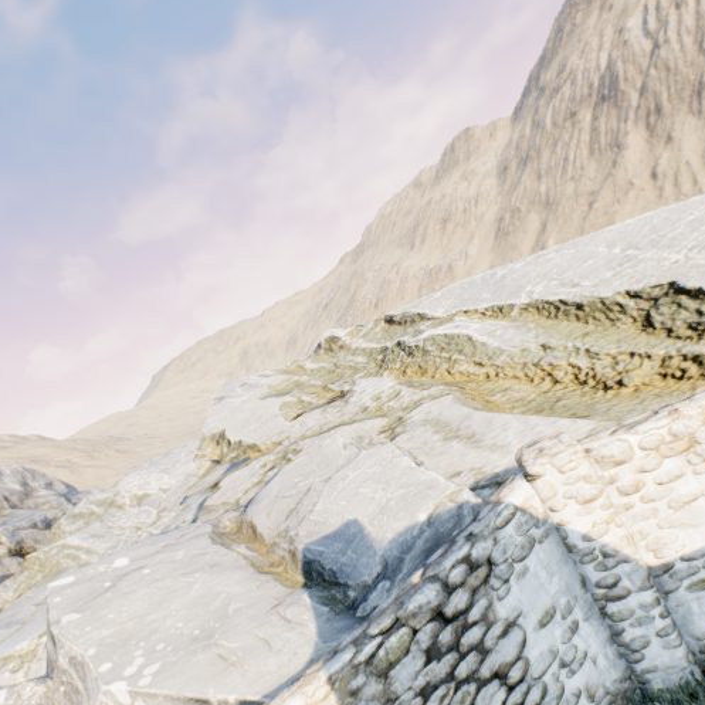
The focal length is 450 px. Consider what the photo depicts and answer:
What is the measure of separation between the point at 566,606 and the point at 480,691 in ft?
4.63

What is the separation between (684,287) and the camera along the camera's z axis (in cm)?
842

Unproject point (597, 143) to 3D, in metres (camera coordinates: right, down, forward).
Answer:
(25.26, -21.33, 46.78)

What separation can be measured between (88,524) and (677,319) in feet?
57.5

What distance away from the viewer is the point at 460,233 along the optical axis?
239 feet

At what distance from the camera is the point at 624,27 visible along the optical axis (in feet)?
164

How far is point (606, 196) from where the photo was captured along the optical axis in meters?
41.1

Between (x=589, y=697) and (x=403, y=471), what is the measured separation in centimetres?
327

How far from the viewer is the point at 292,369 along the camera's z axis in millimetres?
16373

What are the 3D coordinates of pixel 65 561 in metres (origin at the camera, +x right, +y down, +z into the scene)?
(-8.70, 6.37, 13.81)

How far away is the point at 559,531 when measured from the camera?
5.17 m

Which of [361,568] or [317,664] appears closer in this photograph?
[317,664]

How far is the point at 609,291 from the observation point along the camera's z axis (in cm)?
949

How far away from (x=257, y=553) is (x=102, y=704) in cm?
256

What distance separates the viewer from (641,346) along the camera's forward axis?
8616 millimetres

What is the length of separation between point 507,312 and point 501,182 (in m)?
68.1

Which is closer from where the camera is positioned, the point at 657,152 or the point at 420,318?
the point at 420,318

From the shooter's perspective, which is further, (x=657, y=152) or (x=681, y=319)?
(x=657, y=152)

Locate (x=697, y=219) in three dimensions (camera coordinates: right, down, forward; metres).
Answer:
(7.53, -2.89, 9.83)

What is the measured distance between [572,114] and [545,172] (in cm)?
730

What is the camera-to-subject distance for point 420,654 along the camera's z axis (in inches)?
169

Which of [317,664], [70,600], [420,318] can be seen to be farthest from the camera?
[420,318]

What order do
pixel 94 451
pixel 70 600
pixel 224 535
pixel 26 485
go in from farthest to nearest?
pixel 94 451
pixel 26 485
pixel 224 535
pixel 70 600
